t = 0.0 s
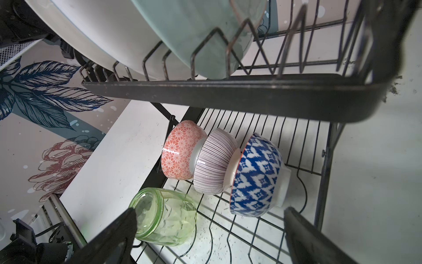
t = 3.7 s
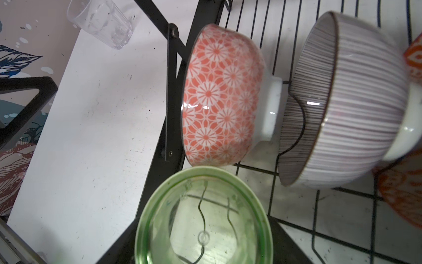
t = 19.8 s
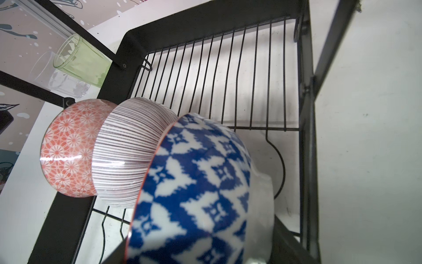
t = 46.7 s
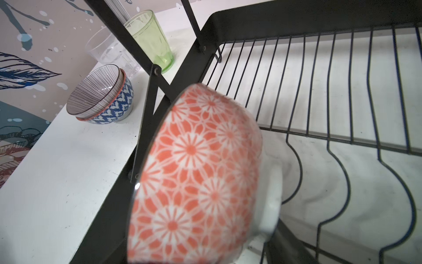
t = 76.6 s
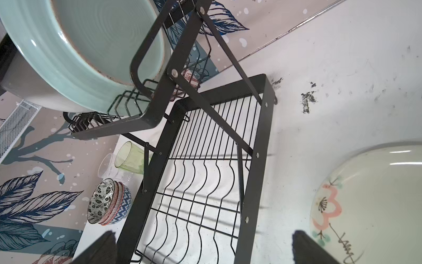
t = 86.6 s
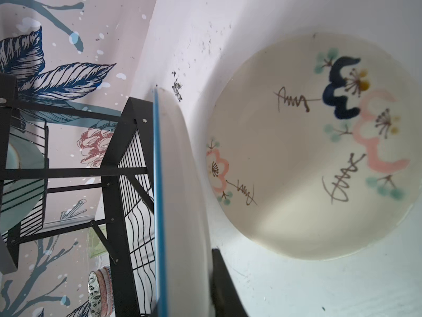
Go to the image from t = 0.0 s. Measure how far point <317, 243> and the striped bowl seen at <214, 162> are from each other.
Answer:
15.6 centimetres
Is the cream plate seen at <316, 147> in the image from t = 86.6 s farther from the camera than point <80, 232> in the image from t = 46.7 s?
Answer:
nope
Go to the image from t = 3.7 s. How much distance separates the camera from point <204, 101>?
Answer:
10.1 centimetres
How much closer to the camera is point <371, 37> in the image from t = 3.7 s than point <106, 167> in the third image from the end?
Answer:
18.8 centimetres
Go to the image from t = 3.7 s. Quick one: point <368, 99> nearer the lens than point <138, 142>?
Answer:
yep
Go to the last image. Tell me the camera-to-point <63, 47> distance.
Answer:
40.9 centimetres
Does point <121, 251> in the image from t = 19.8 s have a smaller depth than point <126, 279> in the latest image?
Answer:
yep
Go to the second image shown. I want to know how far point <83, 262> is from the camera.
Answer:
25.5 centimetres
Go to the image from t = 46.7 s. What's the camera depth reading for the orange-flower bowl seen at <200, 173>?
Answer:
6.4 centimetres
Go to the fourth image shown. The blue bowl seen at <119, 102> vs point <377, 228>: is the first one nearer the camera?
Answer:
nope
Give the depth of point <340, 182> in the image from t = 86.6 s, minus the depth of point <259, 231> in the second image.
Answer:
9.0 centimetres
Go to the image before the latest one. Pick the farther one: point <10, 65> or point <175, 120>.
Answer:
point <175, 120>
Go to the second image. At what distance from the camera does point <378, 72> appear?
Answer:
7.6 centimetres
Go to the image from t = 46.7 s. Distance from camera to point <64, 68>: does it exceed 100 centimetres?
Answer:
nope
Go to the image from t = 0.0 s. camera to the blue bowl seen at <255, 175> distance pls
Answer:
17.3 centimetres
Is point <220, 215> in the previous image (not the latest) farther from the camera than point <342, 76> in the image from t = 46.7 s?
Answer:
yep
